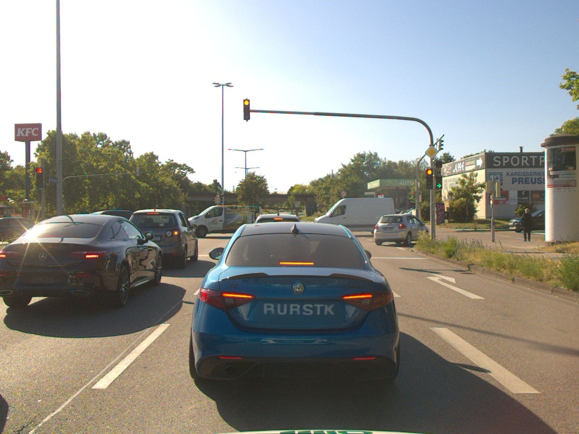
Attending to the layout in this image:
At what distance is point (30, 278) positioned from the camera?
850cm

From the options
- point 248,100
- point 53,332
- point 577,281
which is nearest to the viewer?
point 53,332

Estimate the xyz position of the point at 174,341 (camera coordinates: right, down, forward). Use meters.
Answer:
(-1.38, 1.43, 7.04)

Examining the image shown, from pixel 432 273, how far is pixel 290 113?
11.4 m

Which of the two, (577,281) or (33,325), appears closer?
(33,325)

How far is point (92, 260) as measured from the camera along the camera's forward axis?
28.3 feet

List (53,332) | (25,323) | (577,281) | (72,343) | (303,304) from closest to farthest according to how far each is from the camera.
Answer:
(303,304)
(72,343)
(53,332)
(25,323)
(577,281)

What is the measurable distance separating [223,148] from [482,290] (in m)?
51.1

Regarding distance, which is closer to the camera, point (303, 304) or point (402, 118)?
point (303, 304)

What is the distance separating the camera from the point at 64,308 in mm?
8385

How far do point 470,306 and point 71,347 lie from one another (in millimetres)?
6537

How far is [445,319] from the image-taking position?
8674 mm

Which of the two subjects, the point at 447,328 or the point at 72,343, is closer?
the point at 72,343

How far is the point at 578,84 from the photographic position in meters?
24.6

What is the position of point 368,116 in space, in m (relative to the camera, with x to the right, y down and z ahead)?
(3.35, -4.04, 24.71)

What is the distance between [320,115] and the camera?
24664 mm

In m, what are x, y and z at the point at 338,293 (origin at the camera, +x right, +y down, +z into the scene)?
(0.38, 0.58, 4.59)

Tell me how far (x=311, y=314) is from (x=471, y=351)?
2890mm

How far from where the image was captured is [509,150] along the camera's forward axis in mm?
55273

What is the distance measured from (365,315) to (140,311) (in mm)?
5379

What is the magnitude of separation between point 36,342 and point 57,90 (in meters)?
21.0

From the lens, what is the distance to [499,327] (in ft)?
26.6

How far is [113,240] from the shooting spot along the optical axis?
377 inches
